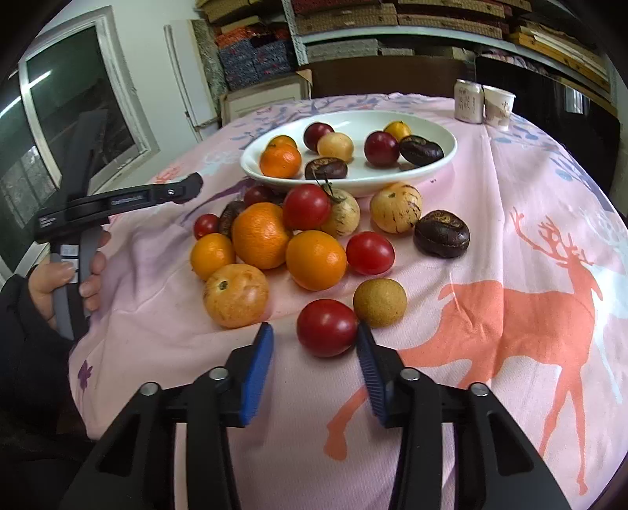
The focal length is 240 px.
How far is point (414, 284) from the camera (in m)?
0.142
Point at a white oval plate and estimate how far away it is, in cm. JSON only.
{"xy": [365, 179], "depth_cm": 16.9}
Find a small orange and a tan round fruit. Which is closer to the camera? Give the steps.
Small orange: pixel (314, 257), depth ~ 13.9 cm
Tan round fruit: pixel (380, 301), depth ~ 11.8 cm
Depths: 11.8 < 13.9
Answer: tan round fruit
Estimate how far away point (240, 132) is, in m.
0.500
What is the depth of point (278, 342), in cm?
13.2
